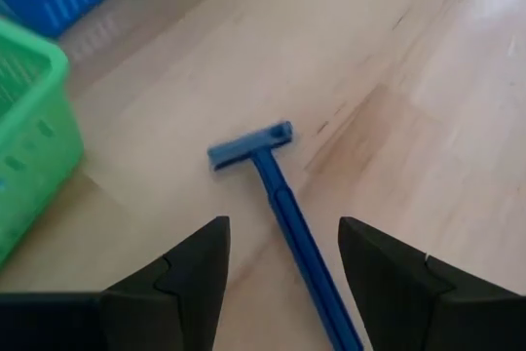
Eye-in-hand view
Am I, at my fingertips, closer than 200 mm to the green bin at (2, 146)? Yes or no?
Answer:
Yes
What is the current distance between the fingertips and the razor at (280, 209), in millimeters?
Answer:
19 mm
